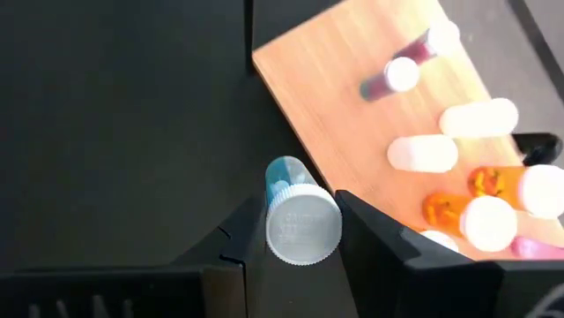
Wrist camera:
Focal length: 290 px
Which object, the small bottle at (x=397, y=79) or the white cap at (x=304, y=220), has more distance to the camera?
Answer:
the small bottle
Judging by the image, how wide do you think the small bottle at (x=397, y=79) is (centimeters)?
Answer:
2.1 cm
